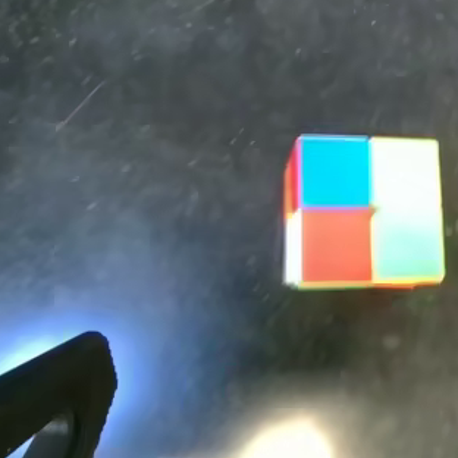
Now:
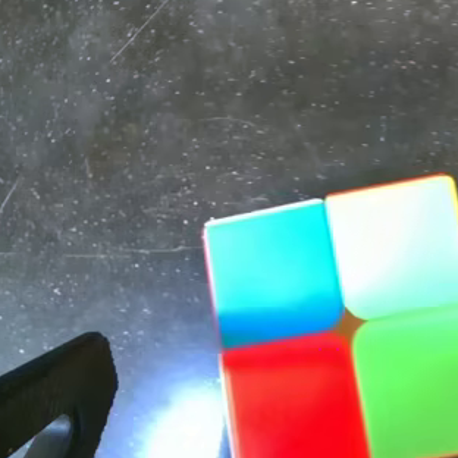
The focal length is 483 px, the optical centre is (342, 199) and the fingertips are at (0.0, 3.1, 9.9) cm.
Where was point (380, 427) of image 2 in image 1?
[380, 260]
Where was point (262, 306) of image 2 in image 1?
[326, 188]
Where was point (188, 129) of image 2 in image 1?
[245, 78]
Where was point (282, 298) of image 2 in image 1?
[338, 187]
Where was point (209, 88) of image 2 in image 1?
[265, 53]
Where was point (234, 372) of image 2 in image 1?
[306, 220]
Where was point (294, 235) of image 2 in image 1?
[349, 154]
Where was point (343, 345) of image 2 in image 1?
[366, 217]
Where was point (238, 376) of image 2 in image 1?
[307, 223]
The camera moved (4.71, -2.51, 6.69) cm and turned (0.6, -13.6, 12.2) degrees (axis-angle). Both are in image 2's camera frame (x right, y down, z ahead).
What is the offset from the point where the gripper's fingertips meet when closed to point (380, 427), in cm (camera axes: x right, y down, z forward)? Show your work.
Match in image 1: (380, 260)
Lens distortion: small
Corrected for the turn = (380, 260) rotated by (-0.6, 13.6, -12.2) degrees = (513, 246)
Disparity in y = 246 - 427 = -181 px
Pixels from centre = 246 - 199 = 47 px
Depth = (focal length * move down - pixels from centre * move ahead) / disparity = (483 * (-2.51) - 47 * 6.69) / (-181) = (-1212.33 - 314.43) / (-181) = -1526.76 / (-181) = 8.4 cm
Right of the camera = (x - centre x) * depth / focal length = (380 - 342) * 8.4 / 483 = 0.7 cm
Down from the camera = (y - centre y) * depth / focal length = (427 - 199) * 8.4 / 483 = 4.0 cm
Offset = (right, down, depth) - fingertips = (0.7, 4.0, 8.4) - (0.0, 3.1, 9.9) = (0.7, 0.9, -1.5) cm
Between the fingers? yes
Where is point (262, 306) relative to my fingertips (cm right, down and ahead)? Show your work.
Match in image 1: (326, 188)
Lens distortion: small
Corrected for the turn = (326, 188) rotated by (-0.6, 13.6, -12.2) degrees = (440, 184)
Disparity in x = 440 - 262 = 178 px
Pixels from centre = 440 - 342 = 98 px
Depth = (focal length * move right - pixels from centre * move ahead) / disparity = (483 * 4.71 - 98 * 6.69) / 178 = (2274.93 - 655.62) / 178 = 1619.31 / 178 = 9.1 cm
Right of the camera = (x - centre x) * depth / focal length = (262 - 342) * 9.1 / 483 = -1.5 cm
Down from the camera = (y - centre y) * depth / focal length = (306 - 199) * 9.1 / 483 = 2.0 cm
Offset = (right, down, depth) - fingertips = (-1.5, 2.0, 9.1) - (0.0, 3.1, 9.9) = (-1.5, -1.1, -0.8) cm
Between the fingers? maybe
